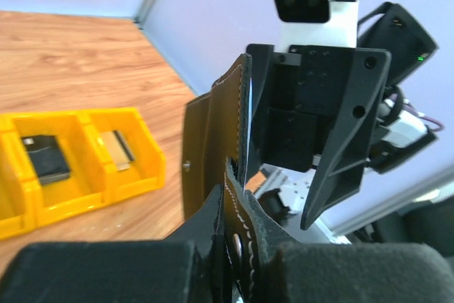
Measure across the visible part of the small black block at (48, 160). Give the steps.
Real span ≈ 9.2 cm
Edges: (37, 135), (57, 181)
Apparent span = √((57 − 37)² + (181 − 135)²) = 50 px
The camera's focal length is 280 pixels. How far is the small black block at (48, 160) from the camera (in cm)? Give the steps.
Depth = focal length × real span / apparent span = 280 × 9.2 / 50 = 51.5 cm
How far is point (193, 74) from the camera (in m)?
1.00
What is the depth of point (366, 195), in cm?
87.7
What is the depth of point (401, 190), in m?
0.82
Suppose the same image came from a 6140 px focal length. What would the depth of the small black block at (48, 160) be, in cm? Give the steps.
Depth = focal length × real span / apparent span = 6140 × 9.2 / 50 = 1129.8 cm
